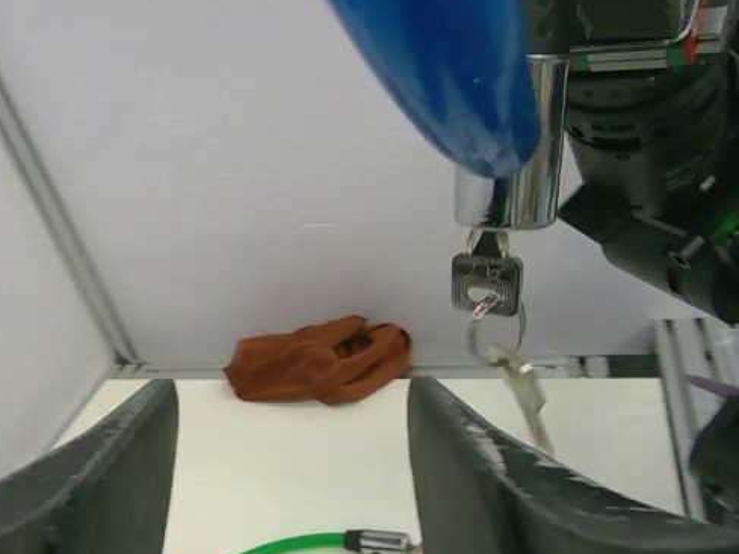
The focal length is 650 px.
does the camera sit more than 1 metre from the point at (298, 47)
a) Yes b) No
b) No
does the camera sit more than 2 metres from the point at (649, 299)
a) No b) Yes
a) No
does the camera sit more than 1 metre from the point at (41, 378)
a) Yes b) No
b) No
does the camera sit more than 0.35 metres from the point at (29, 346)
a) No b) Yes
b) Yes
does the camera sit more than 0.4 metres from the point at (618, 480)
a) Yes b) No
a) Yes
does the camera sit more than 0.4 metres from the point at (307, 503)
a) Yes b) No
a) Yes
